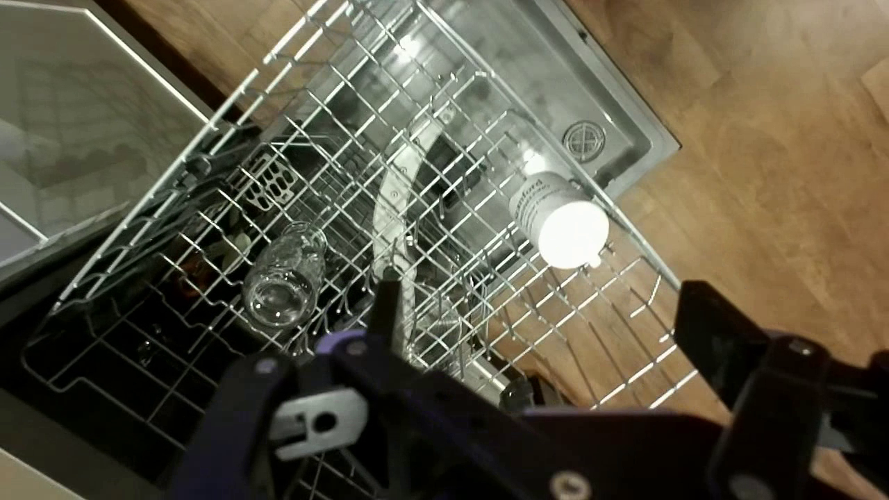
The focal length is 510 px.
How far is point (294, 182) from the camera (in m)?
0.643
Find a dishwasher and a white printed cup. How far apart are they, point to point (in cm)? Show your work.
Dishwasher: pixel (555, 89), depth ≈ 100.2 cm
White printed cup: pixel (573, 232), depth ≈ 55.1 cm
Gap in the image plane ≈ 30.7 cm
Depth gap = 100.2 - 55.1 = 45.1 cm
Total distance = √(gap in the image plane² + depth gap²) = √(30.7² + 45.1²) = 54.6 cm
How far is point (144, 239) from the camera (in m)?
0.537
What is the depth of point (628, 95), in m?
1.003
